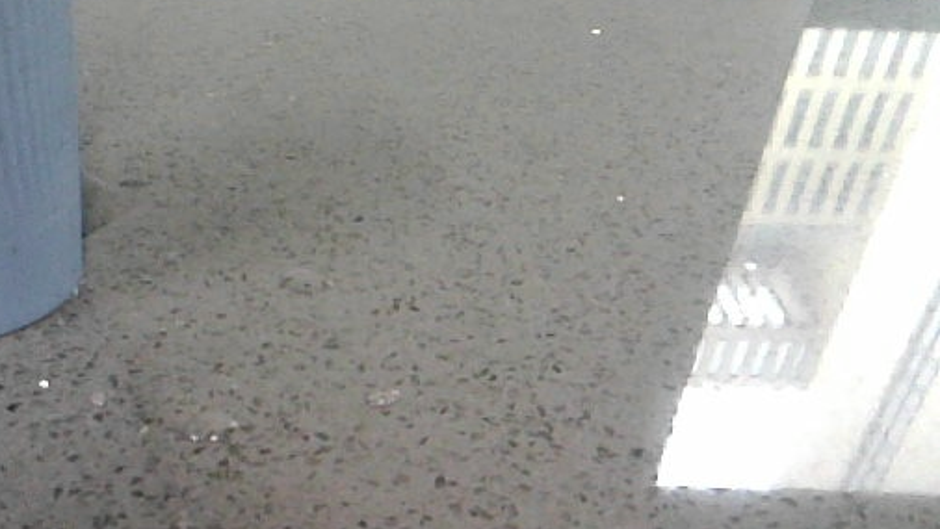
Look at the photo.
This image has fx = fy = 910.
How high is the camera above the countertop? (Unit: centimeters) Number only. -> 12.6
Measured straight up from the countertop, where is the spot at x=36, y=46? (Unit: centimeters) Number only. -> 6.7
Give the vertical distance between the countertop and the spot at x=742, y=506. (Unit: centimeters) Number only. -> 0.0
